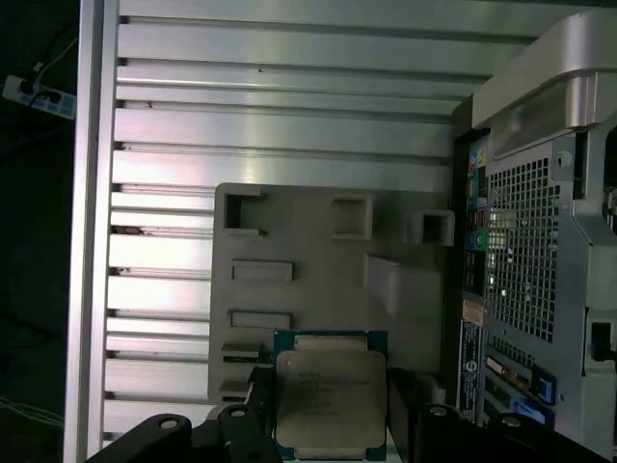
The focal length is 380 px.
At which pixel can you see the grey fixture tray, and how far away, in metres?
(308, 241), 0.351 metres

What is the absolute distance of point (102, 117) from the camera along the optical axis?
1.159 ft

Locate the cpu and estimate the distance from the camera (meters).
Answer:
(331, 404), 0.142 meters

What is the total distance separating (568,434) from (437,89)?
28.9cm

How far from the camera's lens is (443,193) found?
1.163ft

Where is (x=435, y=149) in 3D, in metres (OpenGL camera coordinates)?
(0.119, 0.081, -0.357)

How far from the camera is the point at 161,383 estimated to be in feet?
1.181

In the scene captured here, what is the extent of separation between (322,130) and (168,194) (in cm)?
15.6

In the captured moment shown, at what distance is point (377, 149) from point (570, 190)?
178 mm

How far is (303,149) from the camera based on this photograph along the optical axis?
1.168 ft

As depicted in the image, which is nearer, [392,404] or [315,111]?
[392,404]

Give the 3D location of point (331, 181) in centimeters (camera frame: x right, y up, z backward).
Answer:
(2.1, 5.1, -35.6)

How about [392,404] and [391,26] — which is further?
[391,26]

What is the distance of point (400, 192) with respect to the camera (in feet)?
1.154

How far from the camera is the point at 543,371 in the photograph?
223mm

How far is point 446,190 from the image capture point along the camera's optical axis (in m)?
0.357

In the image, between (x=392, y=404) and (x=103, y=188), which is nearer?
(x=392, y=404)

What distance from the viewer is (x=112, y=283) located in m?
0.357

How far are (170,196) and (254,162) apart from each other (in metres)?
0.086
